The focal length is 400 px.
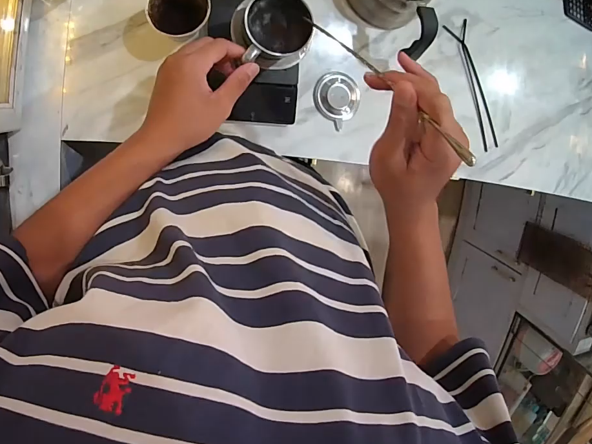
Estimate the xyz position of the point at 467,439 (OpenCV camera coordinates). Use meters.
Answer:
(0.127, 0.143, 0.224)

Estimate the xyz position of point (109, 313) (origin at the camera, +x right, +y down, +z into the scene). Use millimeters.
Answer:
(-99, 52, 196)

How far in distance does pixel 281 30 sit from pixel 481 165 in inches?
18.66

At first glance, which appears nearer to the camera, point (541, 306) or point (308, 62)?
point (308, 62)

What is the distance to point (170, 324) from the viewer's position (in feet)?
0.647

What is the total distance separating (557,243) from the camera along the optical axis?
1.095 metres

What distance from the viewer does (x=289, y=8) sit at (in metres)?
0.375

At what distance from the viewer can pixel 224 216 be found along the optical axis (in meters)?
0.304

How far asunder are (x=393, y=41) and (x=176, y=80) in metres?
0.397

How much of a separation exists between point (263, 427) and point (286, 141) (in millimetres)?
463

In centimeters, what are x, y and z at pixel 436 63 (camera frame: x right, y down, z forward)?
(25.6, -26.1, 62.0)

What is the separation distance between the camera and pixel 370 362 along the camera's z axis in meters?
0.224

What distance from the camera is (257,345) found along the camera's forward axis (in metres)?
0.207

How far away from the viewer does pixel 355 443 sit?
0.578ft

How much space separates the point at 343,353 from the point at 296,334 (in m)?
0.031

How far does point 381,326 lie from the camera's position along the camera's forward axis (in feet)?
0.863

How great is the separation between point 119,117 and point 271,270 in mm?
387

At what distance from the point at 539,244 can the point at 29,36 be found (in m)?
1.466

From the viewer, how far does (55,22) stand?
0.446 metres
